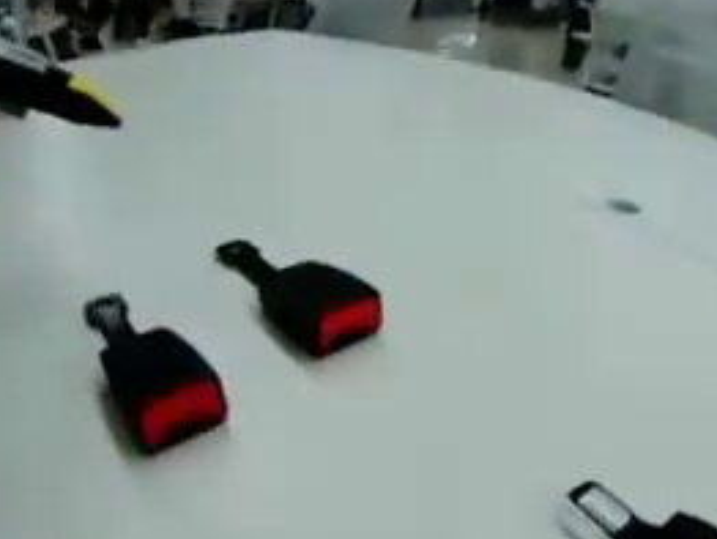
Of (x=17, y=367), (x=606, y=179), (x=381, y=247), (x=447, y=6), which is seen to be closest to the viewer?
(x=17, y=367)

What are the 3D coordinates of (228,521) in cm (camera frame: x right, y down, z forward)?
(-5.6, 10.5, 22.4)

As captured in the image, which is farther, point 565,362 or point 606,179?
point 606,179

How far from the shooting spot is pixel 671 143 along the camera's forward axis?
0.844m

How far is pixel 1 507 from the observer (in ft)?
0.707

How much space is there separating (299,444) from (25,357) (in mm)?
186

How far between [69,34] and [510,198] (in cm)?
479.7

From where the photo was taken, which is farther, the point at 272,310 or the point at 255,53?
the point at 255,53

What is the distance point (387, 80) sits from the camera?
1053 mm

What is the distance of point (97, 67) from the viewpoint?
1304 millimetres

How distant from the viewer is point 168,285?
388mm

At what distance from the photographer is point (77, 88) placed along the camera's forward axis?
0.317m

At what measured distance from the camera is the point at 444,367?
32.2cm

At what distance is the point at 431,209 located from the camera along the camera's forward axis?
52.0cm

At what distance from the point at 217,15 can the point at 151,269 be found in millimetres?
4892

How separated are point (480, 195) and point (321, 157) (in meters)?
0.188

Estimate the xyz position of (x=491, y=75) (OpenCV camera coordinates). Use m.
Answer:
(0.284, -0.430, 1.197)

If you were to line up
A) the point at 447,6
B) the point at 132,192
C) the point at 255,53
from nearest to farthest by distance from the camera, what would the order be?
the point at 132,192 < the point at 255,53 < the point at 447,6

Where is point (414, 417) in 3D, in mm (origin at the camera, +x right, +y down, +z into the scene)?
(28, 75, 286)

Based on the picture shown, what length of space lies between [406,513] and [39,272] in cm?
33.5

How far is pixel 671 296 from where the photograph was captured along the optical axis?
408mm

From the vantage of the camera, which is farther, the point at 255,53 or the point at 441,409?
the point at 255,53

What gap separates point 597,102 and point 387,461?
103.3cm
